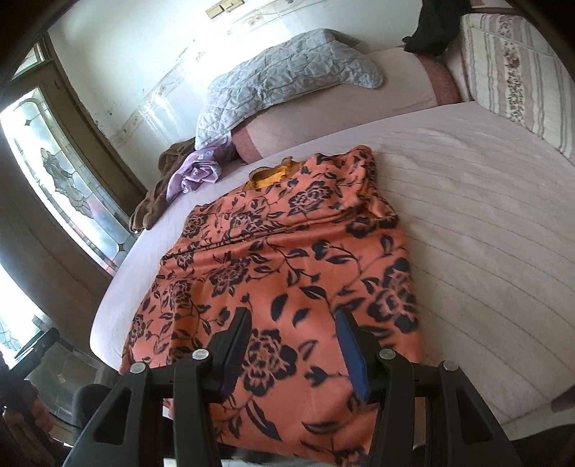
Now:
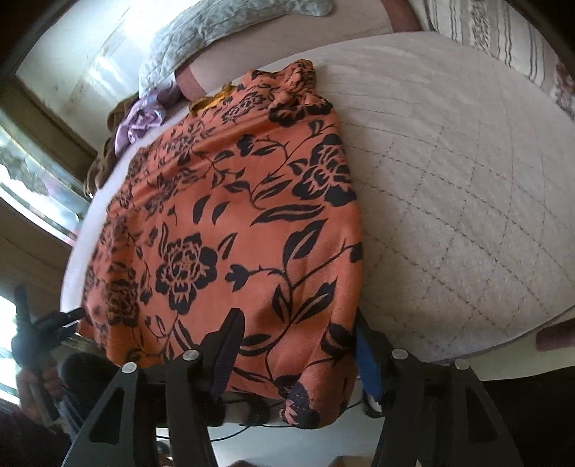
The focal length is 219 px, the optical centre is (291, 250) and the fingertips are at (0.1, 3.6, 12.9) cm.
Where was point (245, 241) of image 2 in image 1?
[325, 349]
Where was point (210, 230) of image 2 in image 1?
[289, 331]
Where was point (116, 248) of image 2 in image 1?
[180, 315]
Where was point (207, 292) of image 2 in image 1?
[285, 383]
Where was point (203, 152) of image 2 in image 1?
[277, 245]
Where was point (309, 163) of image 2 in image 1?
[382, 285]
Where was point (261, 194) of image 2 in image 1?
[339, 308]
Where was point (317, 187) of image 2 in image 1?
[388, 311]
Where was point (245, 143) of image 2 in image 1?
[320, 247]
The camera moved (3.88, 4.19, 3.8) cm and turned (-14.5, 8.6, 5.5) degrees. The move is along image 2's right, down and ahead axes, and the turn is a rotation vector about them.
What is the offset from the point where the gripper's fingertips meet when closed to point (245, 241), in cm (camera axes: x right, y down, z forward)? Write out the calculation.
Match in image 1: (325, 349)
Lens distortion: too large to triangulate
Depth ≈ 14.6 cm
Right of the camera = (x - centre x) × depth / focal length = (245 - 291) × 14.6 / 219 = -3.1 cm
Down from the camera = (y - centre y) × depth / focal length = (241 - 250) × 14.6 / 219 = -0.6 cm
Offset = (right, down, depth) - fingertips = (-3.1, -0.6, 14.6) - (0.1, 3.6, 12.9) = (-3.2, -4.2, 1.7) cm
Between the fingers? no
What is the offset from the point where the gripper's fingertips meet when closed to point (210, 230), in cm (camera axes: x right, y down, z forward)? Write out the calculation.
Match in image 1: (289, 331)
Lens distortion: too large to triangulate
Depth ≈ 16.6 cm
Right of the camera ≈ -6.5 cm
Down from the camera ≈ -1.6 cm
Offset = (right, down, depth) - fingertips = (-6.5, -1.6, 16.6) - (0.1, 3.6, 12.9) = (-6.6, -5.2, 3.7) cm
Between the fingers? no
